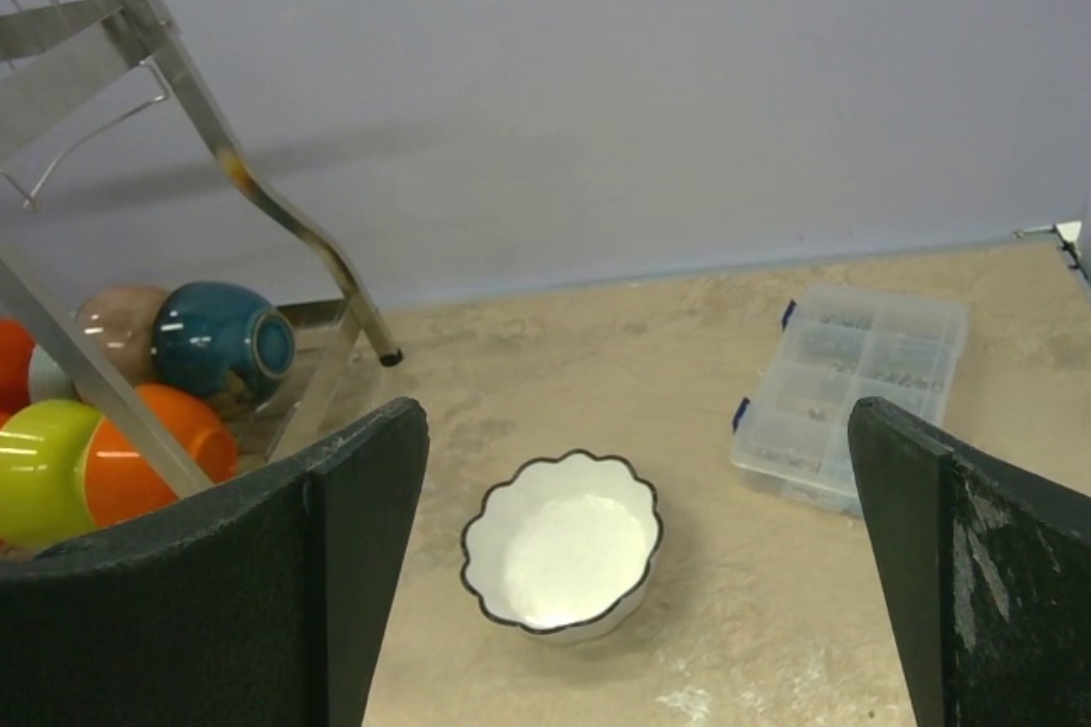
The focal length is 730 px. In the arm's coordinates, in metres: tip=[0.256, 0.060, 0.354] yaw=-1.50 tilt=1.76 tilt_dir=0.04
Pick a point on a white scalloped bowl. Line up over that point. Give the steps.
White scalloped bowl: at (564, 533)
Where the gripper would land: below the image
Gap right in the image ~ -0.120 m
Gap up in the image ~ 0.209 m
Image right, in the arm's axes = (cos(yaw), sin(yaw)) = (cos(-1.50), sin(-1.50)) = (0.071, -0.997)
Image up, in the arm's axes = (-sin(yaw), cos(yaw)) = (0.997, 0.071)
Move = gap right * image right + gap up * image up = -0.120 * (0.071, -0.997) + 0.209 * (0.997, 0.071) = (0.200, 0.134) m
New position = tip + move = (0.256, 0.060) + (0.200, 0.134) = (0.456, 0.194) m
Distance to move = sqrt(0.200**2 + 0.134**2) = 0.241 m
Lined up before the move (within 0.02 m)? 0.241 >= 0.02, so no
